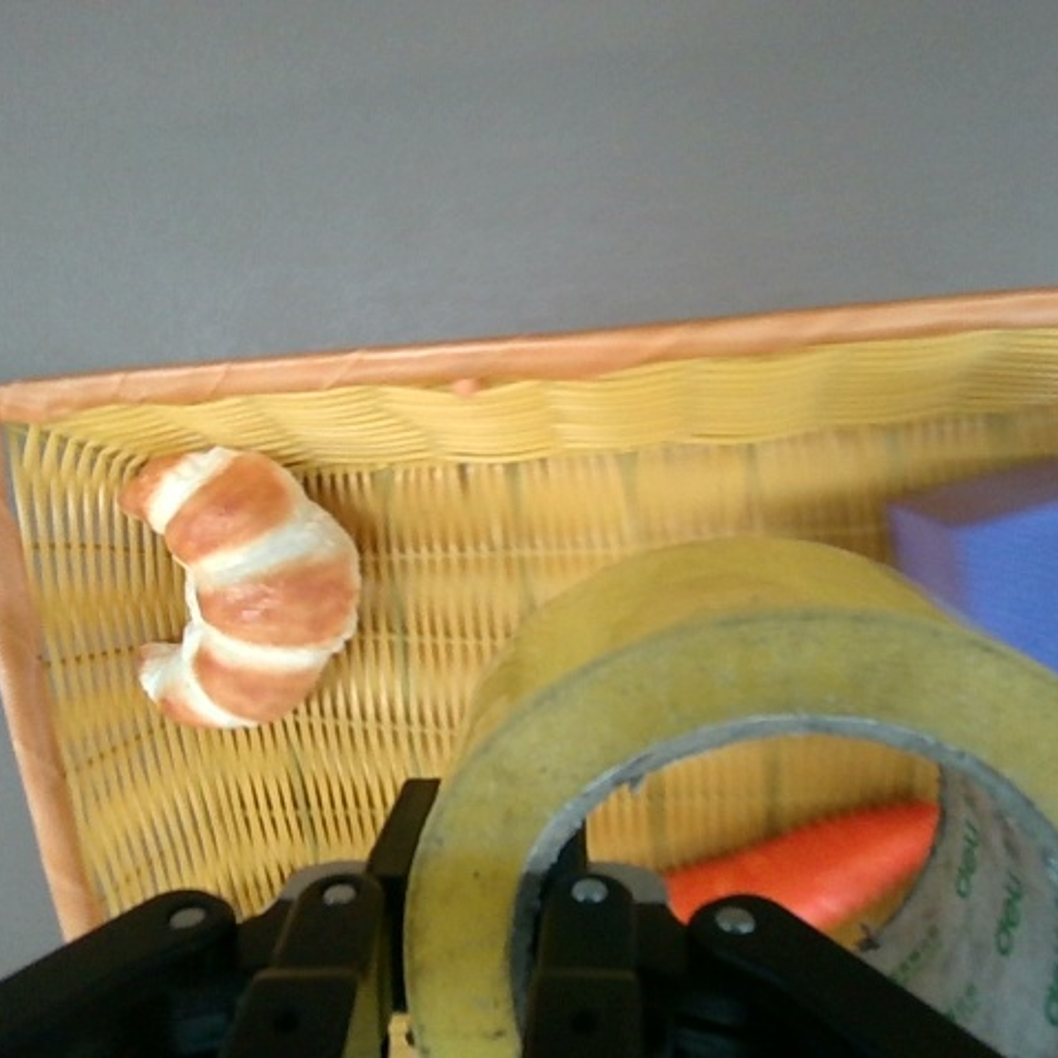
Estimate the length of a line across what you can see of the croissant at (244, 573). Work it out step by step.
Real size ≈ 9.4 cm
Opposite edges: (232, 450), (260, 724)
Size in pixels = sqrt((260 - 232)^2 + (724 - 450)^2) = 275 px
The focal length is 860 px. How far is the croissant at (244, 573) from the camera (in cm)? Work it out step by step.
Depth = focal length * real size / size in pixels = 860 * 9.4 / 275 = 29.4 cm
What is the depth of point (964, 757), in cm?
11.6
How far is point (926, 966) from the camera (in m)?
0.158
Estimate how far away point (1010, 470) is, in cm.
27.9
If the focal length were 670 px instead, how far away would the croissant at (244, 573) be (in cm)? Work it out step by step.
Depth = focal length * real size / size in pixels = 670 * 9.4 / 275 = 22.9 cm
